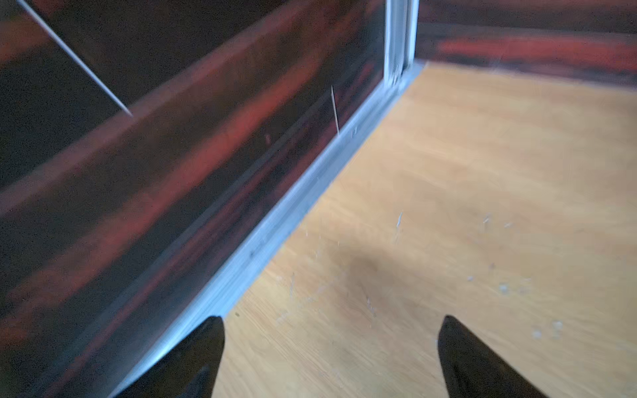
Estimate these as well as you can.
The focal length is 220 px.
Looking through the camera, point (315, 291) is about 22.2 cm away.
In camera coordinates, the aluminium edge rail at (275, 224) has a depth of 28.0 cm.
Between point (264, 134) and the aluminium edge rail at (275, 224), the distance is 11.3 cm.
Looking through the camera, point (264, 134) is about 29.6 cm away.
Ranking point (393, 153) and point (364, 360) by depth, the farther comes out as point (393, 153).
